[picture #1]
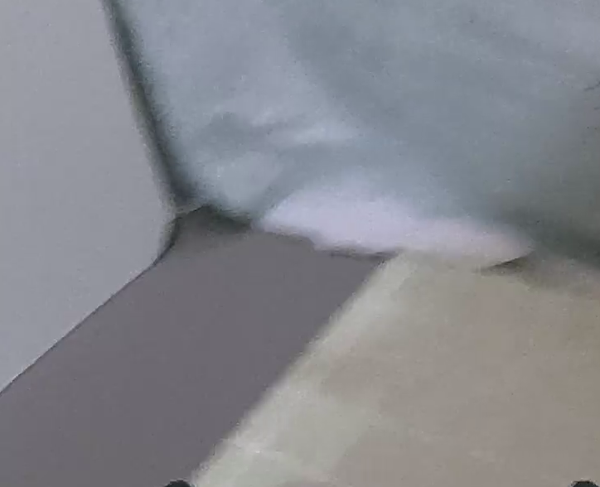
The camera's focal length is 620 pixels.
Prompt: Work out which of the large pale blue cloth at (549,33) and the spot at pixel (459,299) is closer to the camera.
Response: the large pale blue cloth at (549,33)

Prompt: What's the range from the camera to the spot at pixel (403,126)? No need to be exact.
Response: 45 cm

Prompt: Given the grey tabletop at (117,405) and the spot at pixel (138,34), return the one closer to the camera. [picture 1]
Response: the grey tabletop at (117,405)

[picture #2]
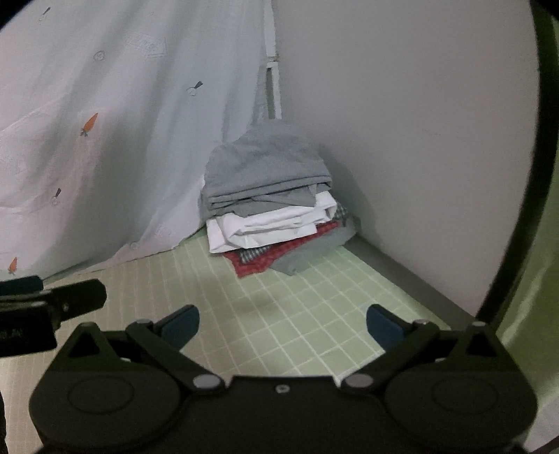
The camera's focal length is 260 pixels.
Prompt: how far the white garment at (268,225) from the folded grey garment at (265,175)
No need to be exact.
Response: 11 cm

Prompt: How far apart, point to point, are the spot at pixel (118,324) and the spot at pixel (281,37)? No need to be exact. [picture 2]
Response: 78 cm

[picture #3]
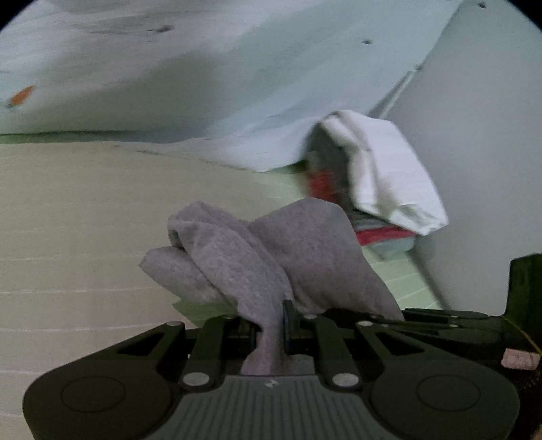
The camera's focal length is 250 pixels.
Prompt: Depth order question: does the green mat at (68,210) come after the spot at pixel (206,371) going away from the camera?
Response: yes

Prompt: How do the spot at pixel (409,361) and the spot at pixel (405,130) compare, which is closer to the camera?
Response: the spot at pixel (409,361)

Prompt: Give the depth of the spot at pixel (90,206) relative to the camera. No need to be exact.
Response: 29 cm

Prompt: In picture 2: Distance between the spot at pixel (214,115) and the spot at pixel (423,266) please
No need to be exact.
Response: 59 cm

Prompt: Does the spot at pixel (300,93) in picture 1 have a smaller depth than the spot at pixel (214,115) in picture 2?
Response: yes

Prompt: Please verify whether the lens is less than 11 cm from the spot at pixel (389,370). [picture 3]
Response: yes

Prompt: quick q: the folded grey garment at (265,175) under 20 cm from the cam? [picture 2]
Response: no

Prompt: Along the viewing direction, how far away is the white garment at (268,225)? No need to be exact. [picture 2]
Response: 42 cm

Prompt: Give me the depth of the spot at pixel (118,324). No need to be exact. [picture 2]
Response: 43 cm

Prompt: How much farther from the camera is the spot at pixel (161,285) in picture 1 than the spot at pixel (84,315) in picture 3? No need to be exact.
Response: 29 cm

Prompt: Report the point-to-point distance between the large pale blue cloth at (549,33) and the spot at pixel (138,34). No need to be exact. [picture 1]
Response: 32 cm

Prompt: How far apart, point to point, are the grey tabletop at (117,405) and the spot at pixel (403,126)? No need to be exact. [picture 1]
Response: 28 cm

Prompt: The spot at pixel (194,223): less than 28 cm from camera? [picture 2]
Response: no

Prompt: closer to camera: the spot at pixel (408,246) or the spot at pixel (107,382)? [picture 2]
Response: the spot at pixel (107,382)

